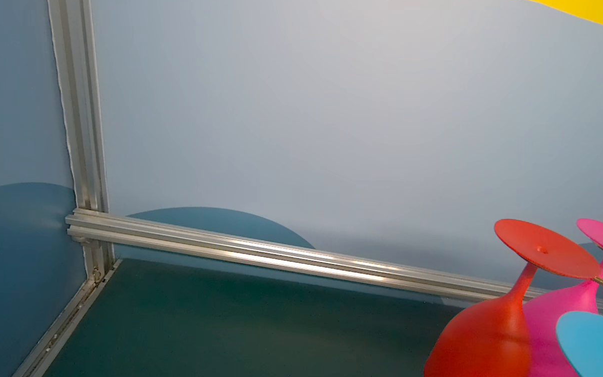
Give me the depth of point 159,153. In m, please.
about 0.519 m
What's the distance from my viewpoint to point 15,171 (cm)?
about 40.8 cm
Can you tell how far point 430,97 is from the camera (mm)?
about 480 mm
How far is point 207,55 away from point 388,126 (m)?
about 0.266 m
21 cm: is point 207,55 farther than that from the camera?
yes
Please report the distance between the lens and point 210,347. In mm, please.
about 463 mm
